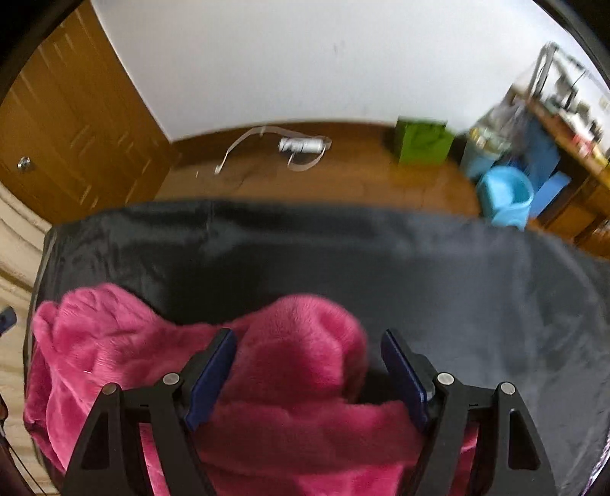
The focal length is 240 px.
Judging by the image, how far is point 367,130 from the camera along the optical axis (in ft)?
3.800

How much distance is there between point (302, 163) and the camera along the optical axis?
1221mm

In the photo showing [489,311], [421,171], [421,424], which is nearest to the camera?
[421,424]

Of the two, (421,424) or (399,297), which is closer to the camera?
(421,424)

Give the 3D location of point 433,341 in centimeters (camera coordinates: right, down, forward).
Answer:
(8.9, 5.3, 14.4)

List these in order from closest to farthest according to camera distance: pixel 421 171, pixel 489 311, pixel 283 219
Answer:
pixel 489 311 → pixel 283 219 → pixel 421 171

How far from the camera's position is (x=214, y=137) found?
1287 mm

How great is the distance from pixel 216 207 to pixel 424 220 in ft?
0.658

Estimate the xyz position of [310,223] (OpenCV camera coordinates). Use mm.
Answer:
(3, -38, 202)

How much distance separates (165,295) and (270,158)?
4.154ft

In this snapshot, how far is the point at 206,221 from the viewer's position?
0.698ft

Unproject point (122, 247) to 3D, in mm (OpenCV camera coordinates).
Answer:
(-218, -23, 216)

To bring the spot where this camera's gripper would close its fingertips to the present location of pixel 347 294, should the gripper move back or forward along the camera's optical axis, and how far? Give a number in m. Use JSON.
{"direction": "forward", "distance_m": 0.040}

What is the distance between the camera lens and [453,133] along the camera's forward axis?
2.941ft

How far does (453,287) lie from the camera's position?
160 millimetres

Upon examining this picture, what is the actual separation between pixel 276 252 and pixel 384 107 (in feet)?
4.027

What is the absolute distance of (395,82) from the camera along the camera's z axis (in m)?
0.829

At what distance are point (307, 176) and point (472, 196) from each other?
0.928 meters

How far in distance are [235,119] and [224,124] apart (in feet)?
0.284

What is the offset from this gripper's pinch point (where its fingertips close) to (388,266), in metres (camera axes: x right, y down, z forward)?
(0.062, -0.036, 0.046)

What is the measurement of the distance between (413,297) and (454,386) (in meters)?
0.101

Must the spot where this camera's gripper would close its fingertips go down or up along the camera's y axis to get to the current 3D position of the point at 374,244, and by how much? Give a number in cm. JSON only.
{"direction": "up", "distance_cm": 5.4}

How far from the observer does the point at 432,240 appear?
0.599 ft

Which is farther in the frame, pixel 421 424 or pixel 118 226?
pixel 118 226

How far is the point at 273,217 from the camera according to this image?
20.8cm

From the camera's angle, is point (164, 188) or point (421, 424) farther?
point (164, 188)

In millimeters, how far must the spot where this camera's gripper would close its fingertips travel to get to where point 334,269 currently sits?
64
